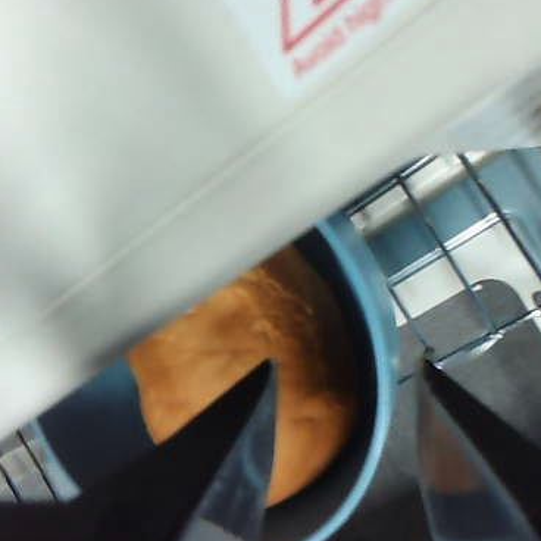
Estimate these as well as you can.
What left/right and up/down correction puts the blue bowl at pixel (94, 432) dead ahead of the jaws?
Answer: 8.3cm to the left, then 6.1cm down
Compute the distance along the gripper's forward axis from the finger tips to the blue bowl at pixel (94, 432).
Answer: 6.3cm
